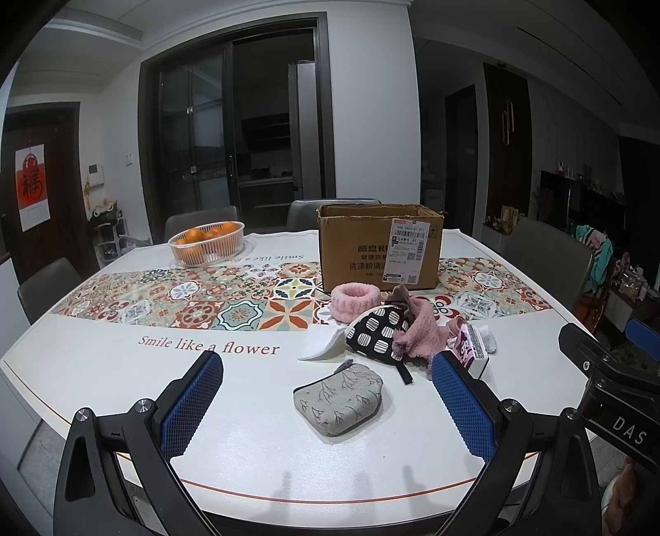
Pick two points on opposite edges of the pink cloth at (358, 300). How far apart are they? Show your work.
Actual size ~ 8.2 cm
Opposite edges: (329, 307), (380, 296)
Size in the image = sqrt((380 - 329)**2 + (307 - 296)**2) = 52 px
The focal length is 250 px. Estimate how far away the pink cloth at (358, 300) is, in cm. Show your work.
Depth = focal length * actual size / size in the image = 250 * 8.2 / 52 = 39.4 cm
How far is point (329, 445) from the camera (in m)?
0.22
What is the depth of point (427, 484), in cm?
16.4
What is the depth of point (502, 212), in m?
2.15
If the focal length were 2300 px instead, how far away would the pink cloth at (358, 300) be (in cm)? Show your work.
Depth = focal length * actual size / size in the image = 2300 * 8.2 / 52 = 362.7 cm
